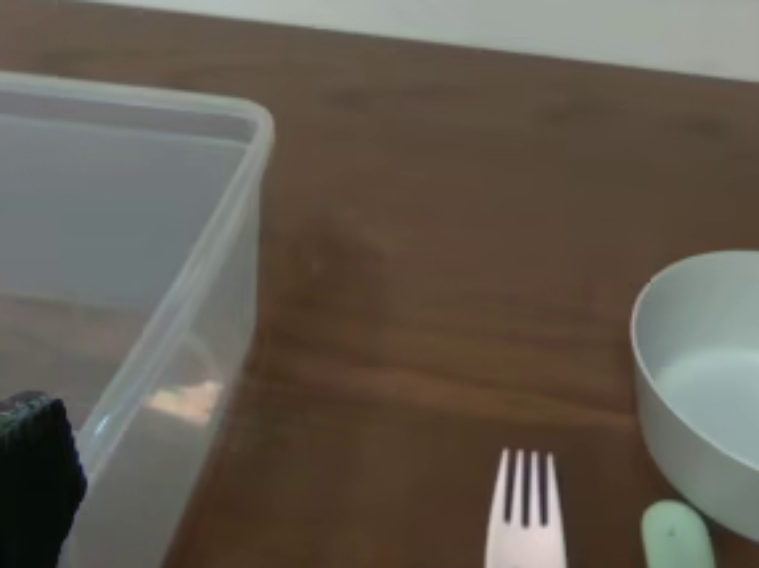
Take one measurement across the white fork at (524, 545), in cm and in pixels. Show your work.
Real size ≈ 2.5 cm
Edge pixels: (487, 545), (564, 545)
Size in the image = 564 - 487 = 77 px
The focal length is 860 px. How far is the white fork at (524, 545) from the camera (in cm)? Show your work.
Distance from the camera = focal length · real size / size in the image = 860 · 2.5 / 77 = 27.9 cm
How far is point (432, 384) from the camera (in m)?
0.339
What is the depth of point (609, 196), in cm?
46.7
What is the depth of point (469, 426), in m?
0.322
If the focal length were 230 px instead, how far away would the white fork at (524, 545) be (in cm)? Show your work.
Distance from the camera = focal length · real size / size in the image = 230 · 2.5 / 77 = 7.5 cm
